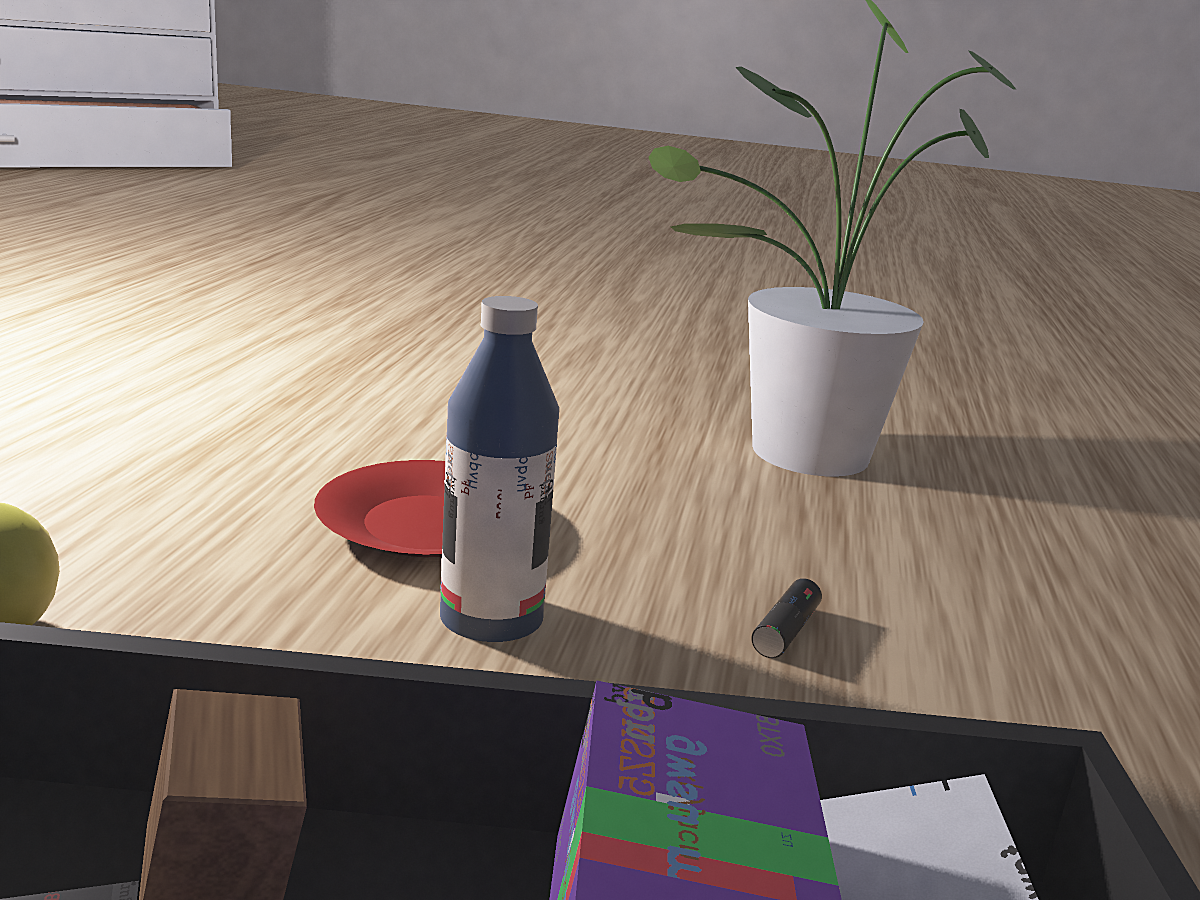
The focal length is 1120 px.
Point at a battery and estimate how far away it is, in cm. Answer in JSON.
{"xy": [786, 618], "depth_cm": 65.4}
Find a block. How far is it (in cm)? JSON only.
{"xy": [225, 799], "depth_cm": 36.0}
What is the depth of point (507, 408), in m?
0.591
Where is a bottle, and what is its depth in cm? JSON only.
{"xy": [499, 481], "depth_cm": 60.3}
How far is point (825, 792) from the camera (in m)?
0.480
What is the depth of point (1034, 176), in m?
3.088
